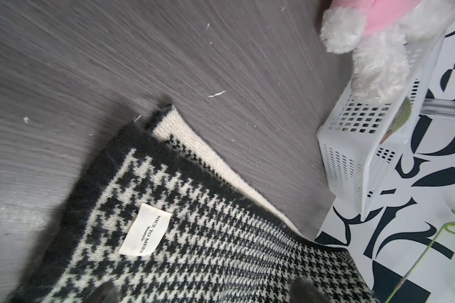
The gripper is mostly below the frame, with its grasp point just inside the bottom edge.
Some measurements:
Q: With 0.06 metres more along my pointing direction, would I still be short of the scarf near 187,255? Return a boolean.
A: True
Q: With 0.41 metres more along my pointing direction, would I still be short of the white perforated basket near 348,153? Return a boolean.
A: False
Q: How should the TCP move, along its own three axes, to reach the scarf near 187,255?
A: Left 0.014 metres / down 0.103 metres / forward 0.122 metres
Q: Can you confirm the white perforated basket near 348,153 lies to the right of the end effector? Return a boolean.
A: True
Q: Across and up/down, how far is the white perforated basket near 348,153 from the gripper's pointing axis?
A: Right 0.260 metres / down 0.038 metres
